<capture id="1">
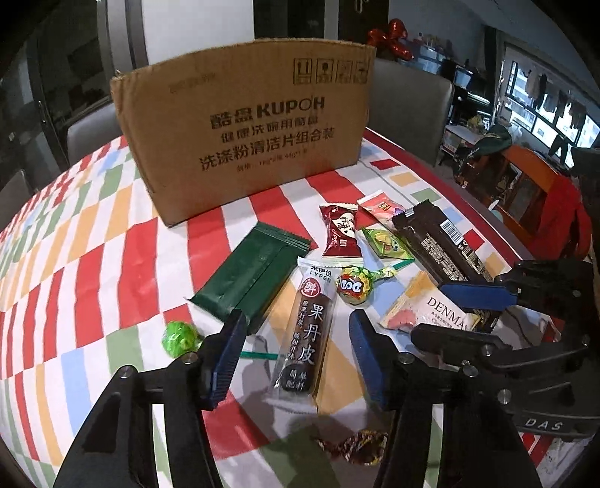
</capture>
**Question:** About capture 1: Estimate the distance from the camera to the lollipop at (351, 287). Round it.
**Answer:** 0.14 meters

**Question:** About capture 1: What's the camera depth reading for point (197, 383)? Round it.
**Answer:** 0.07 meters

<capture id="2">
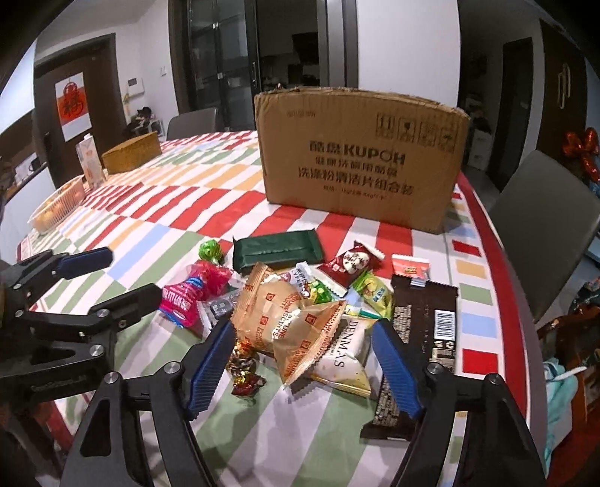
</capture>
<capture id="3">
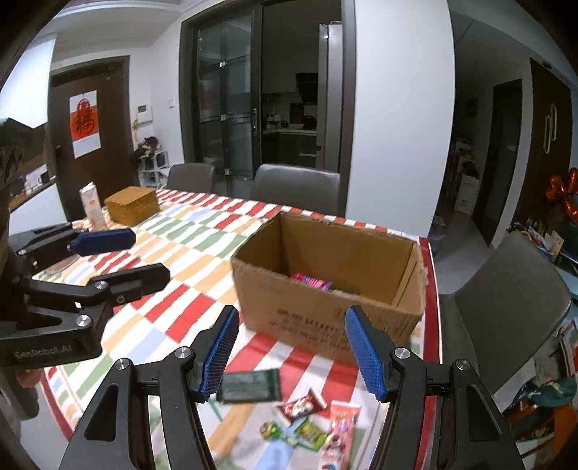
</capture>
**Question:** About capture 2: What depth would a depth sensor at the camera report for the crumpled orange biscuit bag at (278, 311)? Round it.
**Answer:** 0.14 meters

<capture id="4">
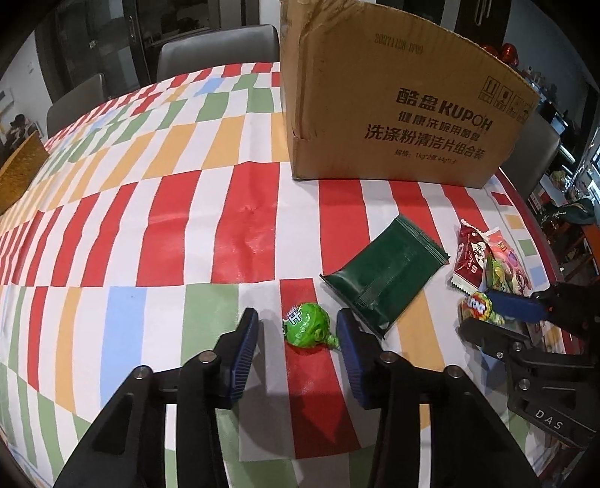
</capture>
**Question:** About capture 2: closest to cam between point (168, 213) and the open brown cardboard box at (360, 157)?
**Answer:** the open brown cardboard box at (360, 157)

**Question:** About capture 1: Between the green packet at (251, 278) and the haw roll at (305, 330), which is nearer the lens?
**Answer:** the haw roll

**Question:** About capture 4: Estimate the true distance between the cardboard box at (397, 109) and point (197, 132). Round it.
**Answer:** 0.22 meters

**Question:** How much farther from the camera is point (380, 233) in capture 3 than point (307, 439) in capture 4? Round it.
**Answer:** 0.22 meters

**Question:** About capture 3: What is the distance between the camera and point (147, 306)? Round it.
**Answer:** 0.36 meters

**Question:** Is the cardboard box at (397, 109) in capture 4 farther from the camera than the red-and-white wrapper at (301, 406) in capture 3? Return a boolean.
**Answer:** false

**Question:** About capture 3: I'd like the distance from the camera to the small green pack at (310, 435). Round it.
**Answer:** 0.19 meters

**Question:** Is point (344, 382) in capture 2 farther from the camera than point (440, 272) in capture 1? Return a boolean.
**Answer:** false

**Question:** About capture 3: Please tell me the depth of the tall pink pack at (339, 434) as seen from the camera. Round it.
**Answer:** 0.19 meters

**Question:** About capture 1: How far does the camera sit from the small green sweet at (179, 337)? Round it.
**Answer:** 0.11 meters

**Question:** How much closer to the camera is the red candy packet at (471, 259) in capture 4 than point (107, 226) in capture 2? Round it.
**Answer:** 0.17 meters

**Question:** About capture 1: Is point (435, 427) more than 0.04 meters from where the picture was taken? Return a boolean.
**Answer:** true

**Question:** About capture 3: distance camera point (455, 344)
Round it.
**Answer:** 0.52 meters

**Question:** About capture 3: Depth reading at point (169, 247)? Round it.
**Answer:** 0.54 meters

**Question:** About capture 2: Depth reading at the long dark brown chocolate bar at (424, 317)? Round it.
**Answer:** 0.14 meters

